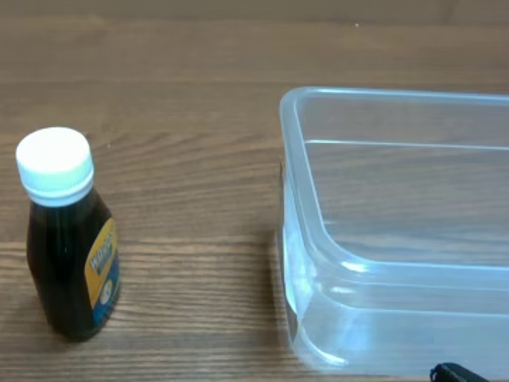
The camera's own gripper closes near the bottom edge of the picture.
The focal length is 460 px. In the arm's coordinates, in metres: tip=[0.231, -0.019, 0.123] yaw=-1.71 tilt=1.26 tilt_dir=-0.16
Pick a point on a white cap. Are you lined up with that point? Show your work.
White cap: at (55, 166)
Spot straight below the gripper: below the picture
Error right in the picture ≈ -0.056 m
Error up in the picture ≈ 0.097 m
Picture right, in the arm's axes = (cos(yaw), sin(yaw)) = (cos(-1.71), sin(-1.71)) = (-0.139, -0.990)
Picture up, in the arm's axes = (-sin(yaw), cos(yaw)) = (0.990, -0.139)
Move = error right × picture right + error up × picture up = -0.056 × (-0.139, -0.990) + 0.097 × (0.990, -0.139) = (0.104, 0.042) m
New position = tip + move = (0.231, -0.019) + (0.104, 0.042) = (0.335, 0.023) m
Length of the move = √(0.104² + 0.042²) = 0.112 m
Lined up (within 0.02 m)? 0.112 ≥ 0.02, so no
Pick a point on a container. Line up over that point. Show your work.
Container: at (467, 236)
Spot straight below the gripper: below the picture
Error right in the picture ≈ 0.191 m
Error up in the picture ≈ 0.173 m
Picture right, in the arm's axes = (cos(yaw), sin(yaw)) = (cos(-1.71), sin(-1.71)) = (-0.139, -0.990)
Picture up, in the arm's axes = (-sin(yaw), cos(yaw)) = (0.990, -0.139)
Move = error right × picture right + error up × picture up = 0.191 × (-0.139, -0.990) + 0.173 × (0.990, -0.139) = (0.145, -0.213) m
New position = tip + move = (0.231, -0.019) + (0.145, -0.213) = (0.376, -0.232) m
Length of the move = √(0.145² + (-0.213)²) = 0.258 m
Already lined up (within 0.02 m)? 0.258 ≥ 0.02, so no
